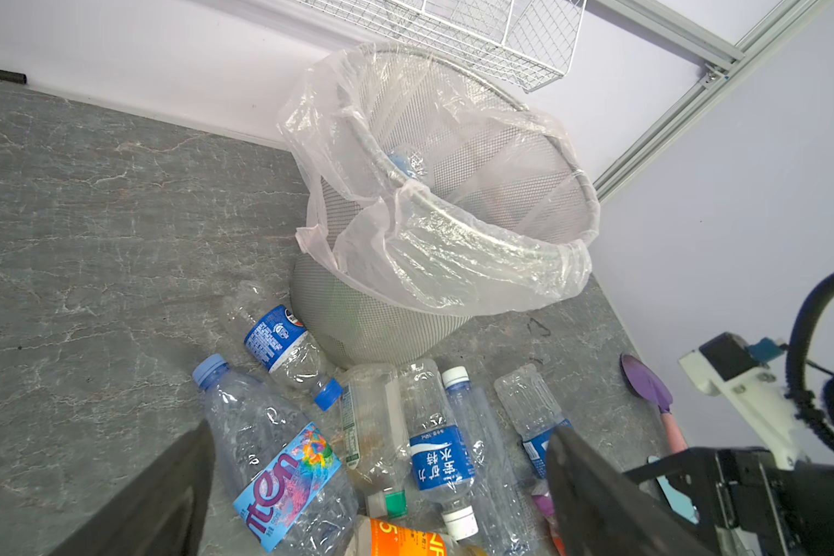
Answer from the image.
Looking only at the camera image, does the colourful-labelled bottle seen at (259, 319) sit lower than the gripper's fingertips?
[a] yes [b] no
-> b
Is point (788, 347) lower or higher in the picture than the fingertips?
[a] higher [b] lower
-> a
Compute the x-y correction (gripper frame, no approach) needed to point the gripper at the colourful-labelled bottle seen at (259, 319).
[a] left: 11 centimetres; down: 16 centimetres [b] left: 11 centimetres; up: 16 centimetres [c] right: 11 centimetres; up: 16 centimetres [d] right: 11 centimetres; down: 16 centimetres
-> a
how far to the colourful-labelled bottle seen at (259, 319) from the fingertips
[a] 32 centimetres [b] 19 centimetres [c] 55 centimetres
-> a
